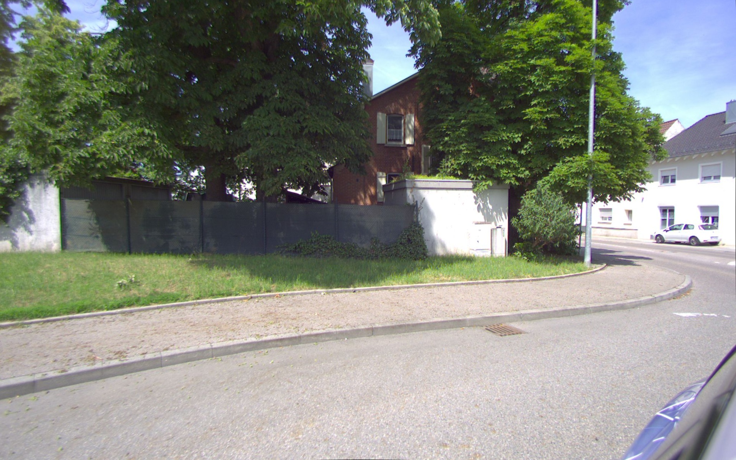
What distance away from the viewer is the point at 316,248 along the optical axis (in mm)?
10641

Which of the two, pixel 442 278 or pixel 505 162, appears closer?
pixel 442 278

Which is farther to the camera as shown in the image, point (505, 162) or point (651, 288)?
point (505, 162)

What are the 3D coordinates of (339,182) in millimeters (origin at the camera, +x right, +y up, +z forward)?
(-1241, 2143, 19813)

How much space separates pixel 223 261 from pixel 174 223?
313cm

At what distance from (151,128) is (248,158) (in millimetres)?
2163

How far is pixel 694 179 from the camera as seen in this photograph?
27.0 meters

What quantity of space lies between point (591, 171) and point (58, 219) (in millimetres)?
14964

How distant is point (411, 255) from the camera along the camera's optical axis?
410 inches

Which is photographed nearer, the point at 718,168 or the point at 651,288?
the point at 651,288

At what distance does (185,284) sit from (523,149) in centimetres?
1053

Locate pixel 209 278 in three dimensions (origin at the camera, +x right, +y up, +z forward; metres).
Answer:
(-2.78, -0.91, 6.86)

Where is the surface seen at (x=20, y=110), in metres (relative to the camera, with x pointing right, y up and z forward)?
(-8.28, 2.66, 9.20)

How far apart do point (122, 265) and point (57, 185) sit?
296 centimetres

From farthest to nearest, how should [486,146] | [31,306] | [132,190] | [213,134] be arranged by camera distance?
1. [132,190]
2. [486,146]
3. [213,134]
4. [31,306]

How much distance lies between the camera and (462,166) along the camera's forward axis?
1249 centimetres

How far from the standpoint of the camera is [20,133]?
8.55 meters

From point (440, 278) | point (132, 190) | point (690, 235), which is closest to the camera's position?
point (440, 278)

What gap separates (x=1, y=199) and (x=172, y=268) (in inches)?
298

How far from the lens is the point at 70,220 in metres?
10.9

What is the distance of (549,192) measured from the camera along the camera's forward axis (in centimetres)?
1064

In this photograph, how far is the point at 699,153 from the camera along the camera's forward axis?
1041 inches

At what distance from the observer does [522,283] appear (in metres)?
8.07
